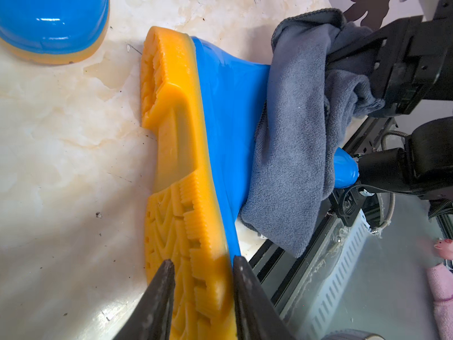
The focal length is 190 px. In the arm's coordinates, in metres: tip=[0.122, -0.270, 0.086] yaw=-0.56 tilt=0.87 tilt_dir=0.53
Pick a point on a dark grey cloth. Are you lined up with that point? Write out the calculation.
Dark grey cloth: at (316, 98)
Where the gripper would land if it went straight down: (200, 270)
Offset right in the picture: about 0.118 m
Offset up in the picture: about 0.124 m
Picture right, in the arm's axes = (cos(yaw), sin(yaw)) = (cos(-0.56), sin(-0.56)) = (0.847, -0.531)
Picture up, in the arm's axes = (-sin(yaw), cos(yaw)) = (0.531, 0.847)
Move = offset right * picture right + offset up * picture up = 0.118 * (0.847, -0.531) + 0.124 * (0.531, 0.847) = (0.166, 0.042) m
Goal = tip + move = (0.122, -0.270) + (0.166, 0.042) = (0.288, -0.228) m
Length of the move = sqrt(0.166^2 + 0.042^2) = 0.171 m
Lined up (within 0.02 m)? 0.171 >= 0.02, so no
